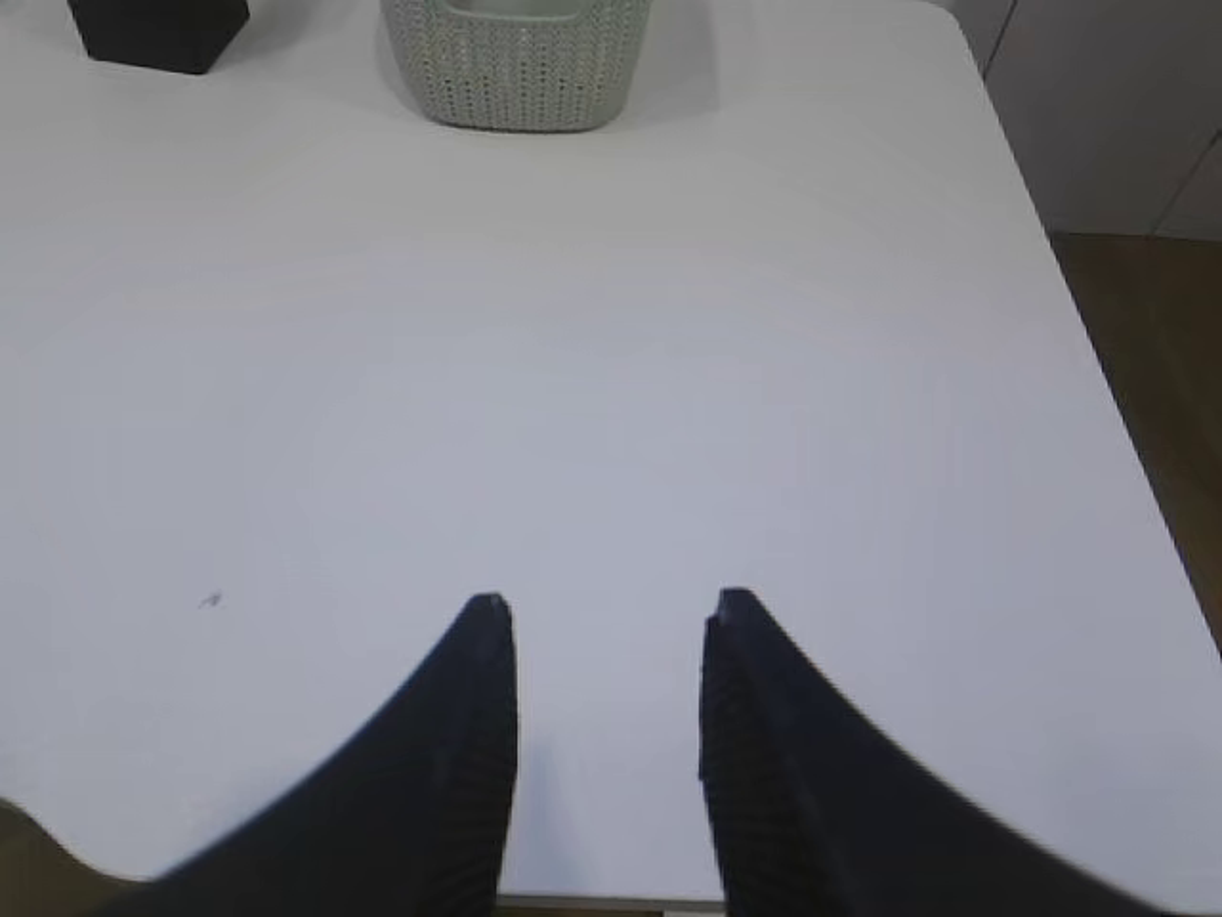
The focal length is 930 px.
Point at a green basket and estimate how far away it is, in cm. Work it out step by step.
Location: (493, 65)
Edges: (400, 65), (634, 65)
Apparent span = 634 − 400 = 234 px
Real span ≈ 12.9 cm
Depth = focal length × real span / apparent span = 930 × 12.9 / 234 = 51.3 cm
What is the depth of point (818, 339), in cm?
46.0
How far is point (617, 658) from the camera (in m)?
0.351
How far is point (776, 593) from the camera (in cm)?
37.2
